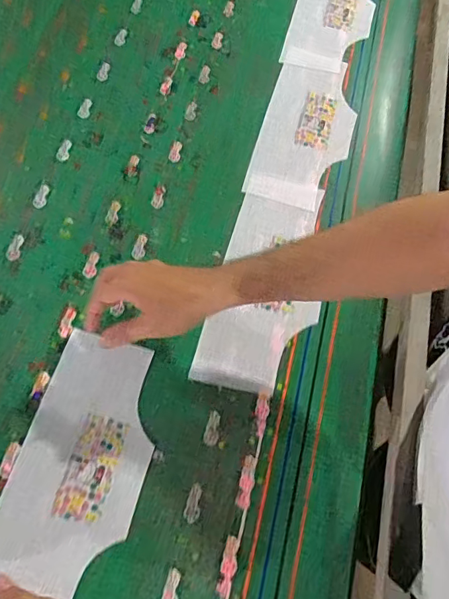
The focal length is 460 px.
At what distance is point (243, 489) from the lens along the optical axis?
0.547 meters

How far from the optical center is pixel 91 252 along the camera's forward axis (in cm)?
63.5

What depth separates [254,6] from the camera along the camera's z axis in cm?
74.5

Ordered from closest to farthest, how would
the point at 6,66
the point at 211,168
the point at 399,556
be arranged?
the point at 399,556
the point at 211,168
the point at 6,66

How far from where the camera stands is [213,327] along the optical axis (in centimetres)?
59.9

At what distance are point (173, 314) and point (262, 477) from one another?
212mm

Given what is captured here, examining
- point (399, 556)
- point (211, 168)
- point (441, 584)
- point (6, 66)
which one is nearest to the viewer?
point (441, 584)

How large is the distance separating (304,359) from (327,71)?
18.54 inches

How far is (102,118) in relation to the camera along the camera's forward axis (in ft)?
2.286

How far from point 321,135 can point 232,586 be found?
1.876ft

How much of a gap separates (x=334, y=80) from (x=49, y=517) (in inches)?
27.40

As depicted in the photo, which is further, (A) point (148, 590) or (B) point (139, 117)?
(B) point (139, 117)

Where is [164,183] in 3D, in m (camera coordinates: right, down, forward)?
(-0.083, -0.168, 0.659)

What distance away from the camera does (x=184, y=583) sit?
21.06 inches

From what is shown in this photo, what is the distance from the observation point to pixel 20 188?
66.7 centimetres

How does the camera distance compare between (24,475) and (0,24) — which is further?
(0,24)

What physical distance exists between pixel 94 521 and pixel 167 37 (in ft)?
2.235

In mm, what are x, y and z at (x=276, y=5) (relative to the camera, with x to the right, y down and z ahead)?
(90, -521, 746)

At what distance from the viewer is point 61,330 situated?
0.606 metres

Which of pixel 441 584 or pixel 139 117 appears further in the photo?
pixel 139 117

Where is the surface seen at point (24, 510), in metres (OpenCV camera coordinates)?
(-0.199, 0.208, 0.555)

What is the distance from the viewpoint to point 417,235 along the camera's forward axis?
383 mm

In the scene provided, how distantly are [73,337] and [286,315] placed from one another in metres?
0.258
